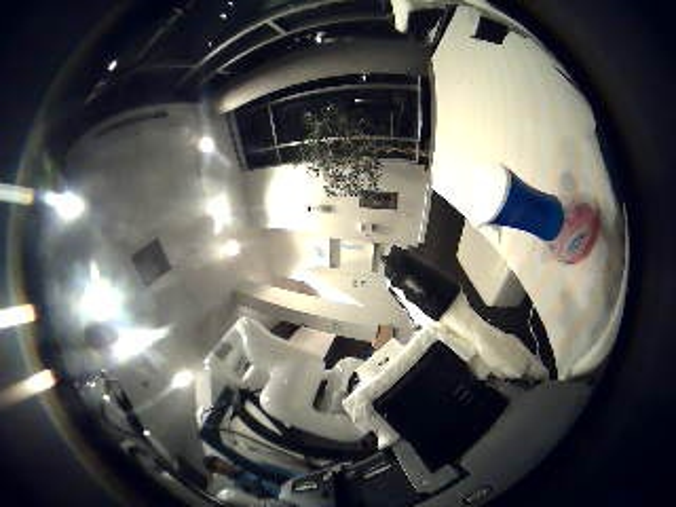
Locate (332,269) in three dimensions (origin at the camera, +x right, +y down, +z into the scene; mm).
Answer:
(-106, 463, 3862)

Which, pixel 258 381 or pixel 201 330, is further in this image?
pixel 201 330

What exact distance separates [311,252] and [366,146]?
2641mm

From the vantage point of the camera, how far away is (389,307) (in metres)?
3.099

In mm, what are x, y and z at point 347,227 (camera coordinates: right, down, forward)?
(213, -474, 3294)

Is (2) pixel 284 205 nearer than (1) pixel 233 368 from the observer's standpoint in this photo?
No

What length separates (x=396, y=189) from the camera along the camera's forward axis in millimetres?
2775

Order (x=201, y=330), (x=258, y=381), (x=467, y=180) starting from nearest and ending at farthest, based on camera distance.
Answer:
1. (x=258, y=381)
2. (x=467, y=180)
3. (x=201, y=330)

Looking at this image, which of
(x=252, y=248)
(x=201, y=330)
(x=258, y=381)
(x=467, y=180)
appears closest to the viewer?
(x=258, y=381)

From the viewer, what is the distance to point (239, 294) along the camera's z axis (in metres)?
3.431

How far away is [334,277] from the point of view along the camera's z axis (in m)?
3.917

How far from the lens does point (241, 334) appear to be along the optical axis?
319 mm

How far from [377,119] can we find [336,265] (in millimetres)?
3222

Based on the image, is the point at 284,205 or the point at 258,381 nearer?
the point at 258,381

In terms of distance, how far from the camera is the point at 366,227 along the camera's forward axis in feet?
10.470

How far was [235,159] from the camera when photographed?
2.824 metres

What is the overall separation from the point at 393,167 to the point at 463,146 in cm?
243.5

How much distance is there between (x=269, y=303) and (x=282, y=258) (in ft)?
4.158

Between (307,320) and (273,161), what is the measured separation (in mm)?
3409

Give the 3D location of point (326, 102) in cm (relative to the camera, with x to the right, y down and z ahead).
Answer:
(-18.9, -259.7, 218.6)

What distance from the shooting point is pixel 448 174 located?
67.6 cm

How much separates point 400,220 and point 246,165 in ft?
11.453

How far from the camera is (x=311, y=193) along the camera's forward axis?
3.131m
